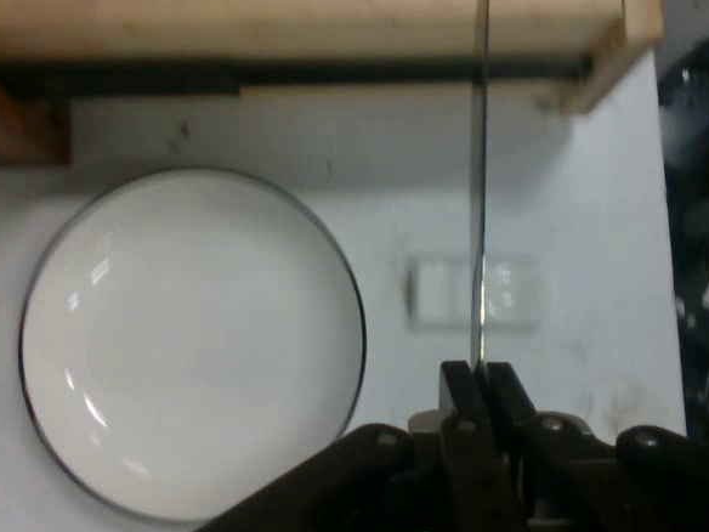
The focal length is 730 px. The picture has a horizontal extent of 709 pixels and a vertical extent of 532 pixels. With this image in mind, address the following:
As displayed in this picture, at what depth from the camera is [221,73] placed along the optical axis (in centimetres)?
36.9

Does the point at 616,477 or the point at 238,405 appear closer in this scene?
the point at 616,477

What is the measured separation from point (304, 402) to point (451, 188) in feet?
0.467

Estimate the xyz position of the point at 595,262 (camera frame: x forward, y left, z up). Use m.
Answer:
(0.404, -0.132, 0.002)

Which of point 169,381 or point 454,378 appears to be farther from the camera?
point 169,381

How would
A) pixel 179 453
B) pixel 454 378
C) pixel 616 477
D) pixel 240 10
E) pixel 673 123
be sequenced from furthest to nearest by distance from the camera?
pixel 673 123 > pixel 179 453 > pixel 240 10 > pixel 454 378 > pixel 616 477

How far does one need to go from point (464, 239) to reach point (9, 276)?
24.9cm

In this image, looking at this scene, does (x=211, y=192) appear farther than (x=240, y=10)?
Yes

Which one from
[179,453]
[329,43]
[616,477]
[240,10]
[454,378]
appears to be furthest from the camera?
[179,453]

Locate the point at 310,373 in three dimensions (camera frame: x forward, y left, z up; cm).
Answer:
(39.3, 2.4, -5.8)

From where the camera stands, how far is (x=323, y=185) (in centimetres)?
40.9

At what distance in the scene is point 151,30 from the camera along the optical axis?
323 mm

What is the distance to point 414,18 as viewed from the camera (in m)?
0.319

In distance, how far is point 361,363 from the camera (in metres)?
0.373

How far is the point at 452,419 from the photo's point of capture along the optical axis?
14.0 cm

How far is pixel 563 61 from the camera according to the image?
36.6cm

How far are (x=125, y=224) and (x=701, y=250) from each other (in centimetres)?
54.3

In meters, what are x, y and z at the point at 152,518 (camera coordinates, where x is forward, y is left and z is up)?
(0.370, 0.101, -0.126)

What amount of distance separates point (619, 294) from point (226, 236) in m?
0.217

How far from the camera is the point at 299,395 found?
15.42 inches

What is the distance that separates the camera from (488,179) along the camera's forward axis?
40.9cm

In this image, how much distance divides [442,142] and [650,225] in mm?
123

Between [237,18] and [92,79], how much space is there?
0.314 ft
